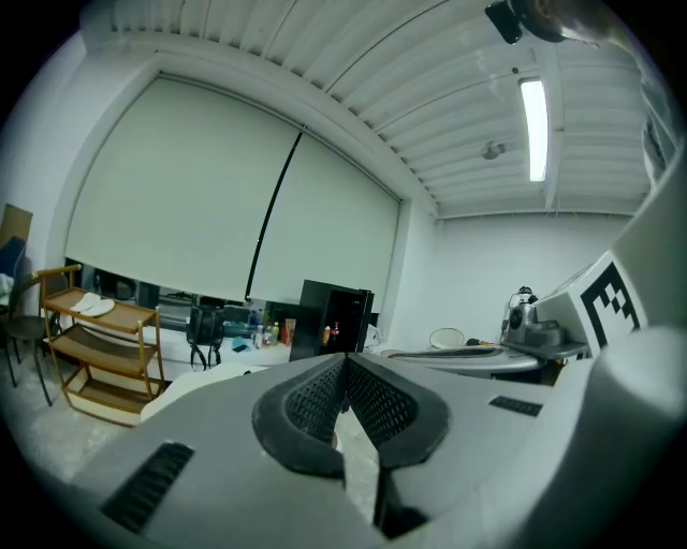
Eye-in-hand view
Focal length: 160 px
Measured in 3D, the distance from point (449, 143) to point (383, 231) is 1.37 m.
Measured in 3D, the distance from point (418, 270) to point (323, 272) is 1.56 m.
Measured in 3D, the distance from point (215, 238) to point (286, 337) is 0.99 m.
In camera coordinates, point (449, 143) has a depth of 1.37 m.
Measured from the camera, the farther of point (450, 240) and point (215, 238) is point (450, 240).
